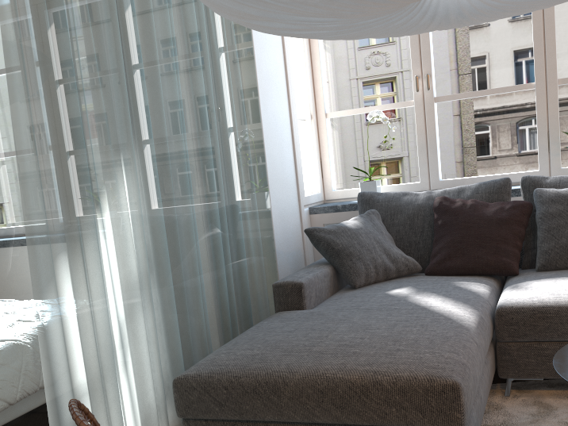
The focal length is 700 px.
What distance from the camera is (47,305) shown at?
2.07 meters

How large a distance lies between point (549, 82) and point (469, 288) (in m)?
1.59

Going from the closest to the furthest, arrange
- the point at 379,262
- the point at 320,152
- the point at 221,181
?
the point at 221,181 → the point at 379,262 → the point at 320,152

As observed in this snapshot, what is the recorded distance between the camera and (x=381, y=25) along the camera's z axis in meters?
2.21

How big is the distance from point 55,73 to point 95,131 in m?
0.24

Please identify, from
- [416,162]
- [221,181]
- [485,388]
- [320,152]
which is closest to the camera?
[485,388]

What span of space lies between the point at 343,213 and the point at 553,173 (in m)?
1.23

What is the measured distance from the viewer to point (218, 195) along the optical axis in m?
3.24

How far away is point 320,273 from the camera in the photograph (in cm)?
339

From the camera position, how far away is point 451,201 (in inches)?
147

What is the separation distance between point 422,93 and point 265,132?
115 centimetres

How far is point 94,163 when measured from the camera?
7.76 feet

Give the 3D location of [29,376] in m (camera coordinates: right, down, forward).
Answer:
(-0.74, 0.47, 1.97)

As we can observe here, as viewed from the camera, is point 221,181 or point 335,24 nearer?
point 335,24

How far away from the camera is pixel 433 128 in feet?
14.5

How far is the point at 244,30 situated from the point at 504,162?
5753 cm

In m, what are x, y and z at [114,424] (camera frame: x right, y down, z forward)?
(-0.58, 0.72, 2.32)

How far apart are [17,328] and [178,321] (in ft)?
3.03

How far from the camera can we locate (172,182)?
2.85m

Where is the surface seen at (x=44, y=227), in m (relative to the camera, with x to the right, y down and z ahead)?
(-0.73, 0.04, 2.10)

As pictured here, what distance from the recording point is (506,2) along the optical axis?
6.98 feet

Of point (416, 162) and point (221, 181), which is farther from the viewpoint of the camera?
point (416, 162)

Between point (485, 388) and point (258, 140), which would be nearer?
point (485, 388)
